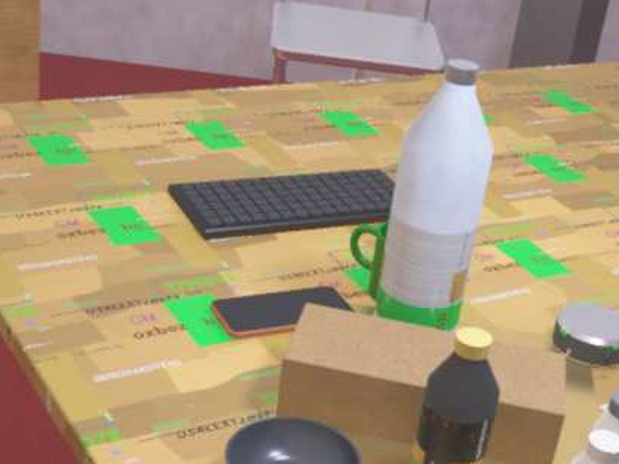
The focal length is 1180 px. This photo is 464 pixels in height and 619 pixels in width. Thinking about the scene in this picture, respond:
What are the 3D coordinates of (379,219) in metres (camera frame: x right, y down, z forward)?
(0.088, -0.015, 1.488)

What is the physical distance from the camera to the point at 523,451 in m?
1.058

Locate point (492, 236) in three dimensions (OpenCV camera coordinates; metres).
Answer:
(0.234, 0.006, 1.497)

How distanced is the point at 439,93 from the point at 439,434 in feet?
1.079

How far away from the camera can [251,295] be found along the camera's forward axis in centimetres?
127.2

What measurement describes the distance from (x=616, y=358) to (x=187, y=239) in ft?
1.678

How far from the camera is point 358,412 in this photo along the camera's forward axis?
3.524 feet

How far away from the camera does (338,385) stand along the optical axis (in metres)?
1.066

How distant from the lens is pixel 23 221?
4.537 feet

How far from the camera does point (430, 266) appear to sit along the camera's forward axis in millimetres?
1141

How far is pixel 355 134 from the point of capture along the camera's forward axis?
1.752m

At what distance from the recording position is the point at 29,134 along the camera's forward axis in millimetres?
1605

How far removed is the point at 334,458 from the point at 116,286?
368mm

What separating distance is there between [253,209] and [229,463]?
0.518m

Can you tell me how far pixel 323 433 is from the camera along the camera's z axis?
1.035 metres

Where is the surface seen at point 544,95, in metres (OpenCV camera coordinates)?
(0.409, -0.238, 2.027)

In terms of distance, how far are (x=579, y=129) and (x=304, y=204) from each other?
62.7 centimetres
